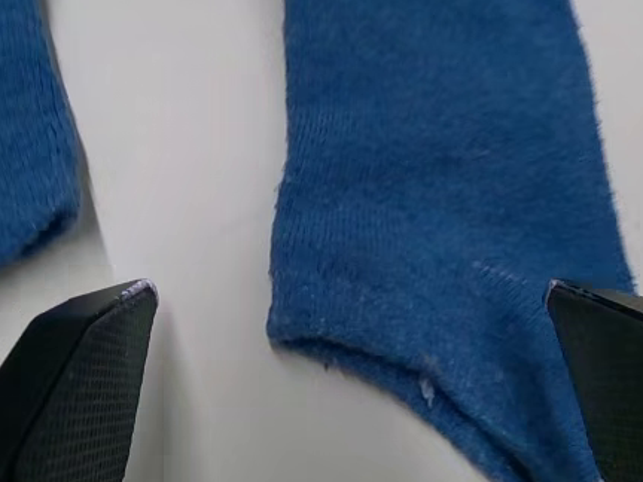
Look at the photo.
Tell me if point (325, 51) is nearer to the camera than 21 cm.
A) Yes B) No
A
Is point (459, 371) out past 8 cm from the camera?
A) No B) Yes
B
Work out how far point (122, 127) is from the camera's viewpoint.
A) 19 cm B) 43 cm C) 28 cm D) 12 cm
D
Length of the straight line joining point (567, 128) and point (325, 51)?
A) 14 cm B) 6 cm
B
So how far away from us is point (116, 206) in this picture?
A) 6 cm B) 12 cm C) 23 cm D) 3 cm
B
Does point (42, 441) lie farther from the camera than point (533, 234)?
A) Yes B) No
B
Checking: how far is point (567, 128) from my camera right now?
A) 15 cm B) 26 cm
A
